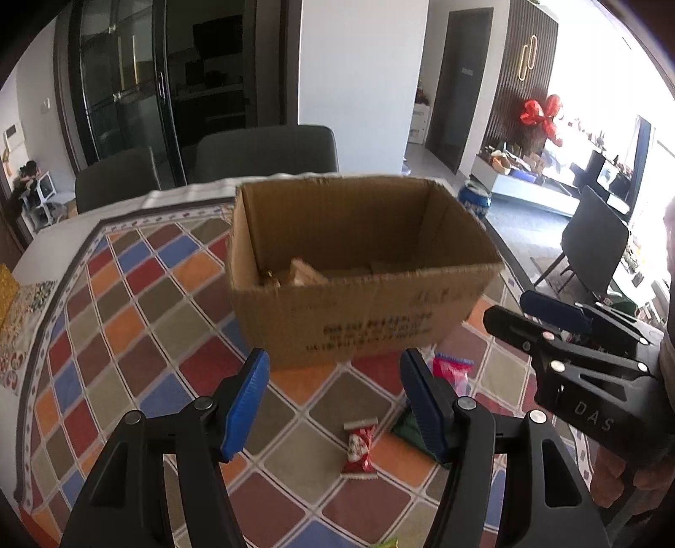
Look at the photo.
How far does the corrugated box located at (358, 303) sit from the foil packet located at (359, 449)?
Roughly 14.1 centimetres.
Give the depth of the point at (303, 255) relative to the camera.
33.6 centimetres, roughly.
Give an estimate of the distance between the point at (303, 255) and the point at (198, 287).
Looks like 16.7 centimetres.
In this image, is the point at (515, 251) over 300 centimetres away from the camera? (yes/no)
no
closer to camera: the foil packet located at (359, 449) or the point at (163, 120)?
Going with the foil packet located at (359, 449).
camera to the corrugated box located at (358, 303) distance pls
Somewhere near 19.2 centimetres.
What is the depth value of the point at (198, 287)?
About 34.6 centimetres.
